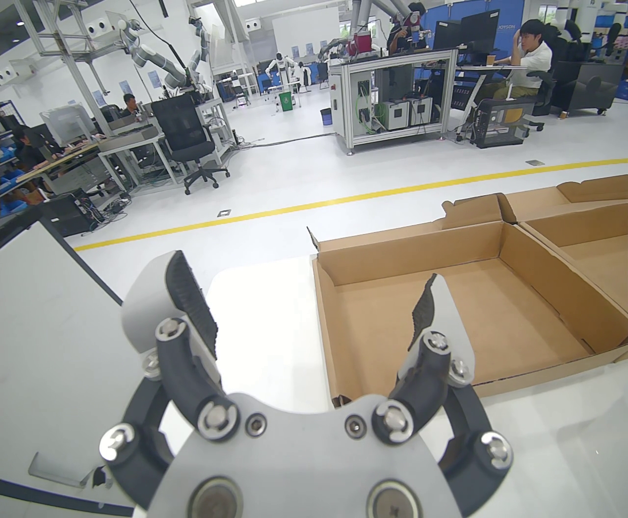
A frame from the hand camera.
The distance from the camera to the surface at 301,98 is 575 centimetres.
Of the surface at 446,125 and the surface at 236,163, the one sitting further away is the surface at 236,163.
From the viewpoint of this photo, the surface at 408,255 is 39 centimetres away.
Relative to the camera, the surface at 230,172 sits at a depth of 323 centimetres.
